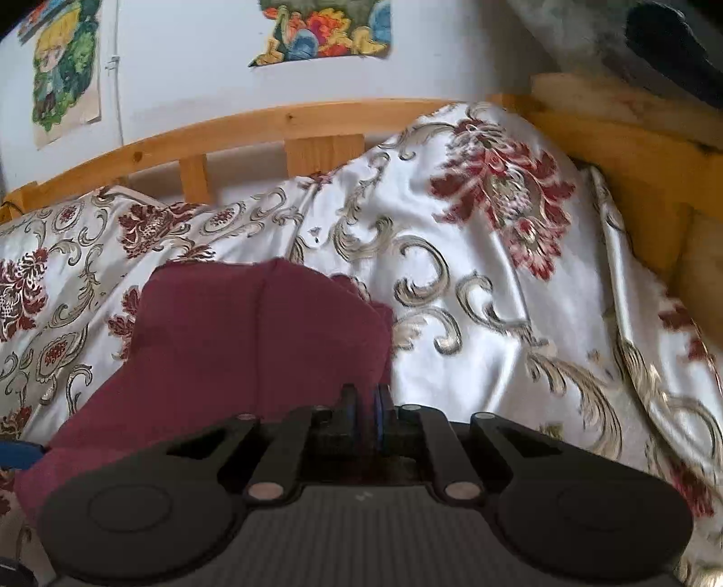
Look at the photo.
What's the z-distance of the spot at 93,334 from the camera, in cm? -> Its depth is about 27.5 centimetres.
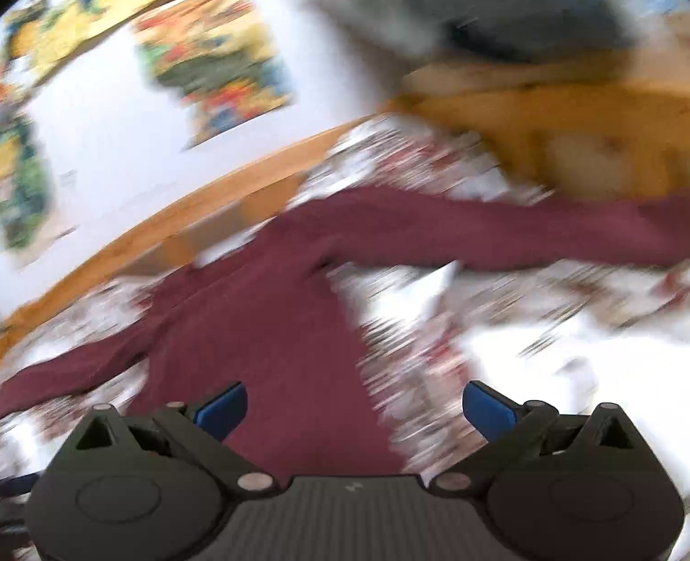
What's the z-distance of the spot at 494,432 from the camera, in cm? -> Its depth is about 9.5 centimetres.
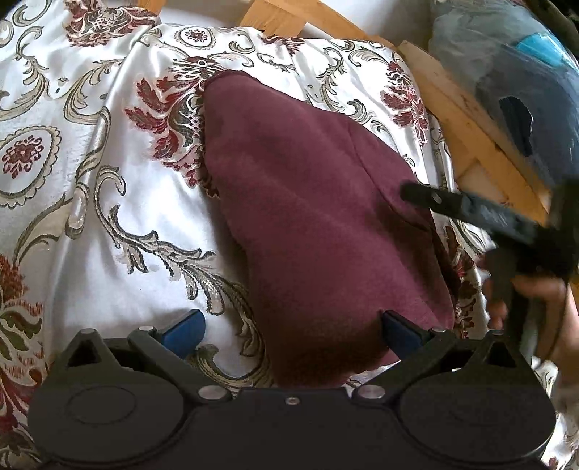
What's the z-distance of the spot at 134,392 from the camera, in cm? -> Its depth is about 5.3 centimetres.
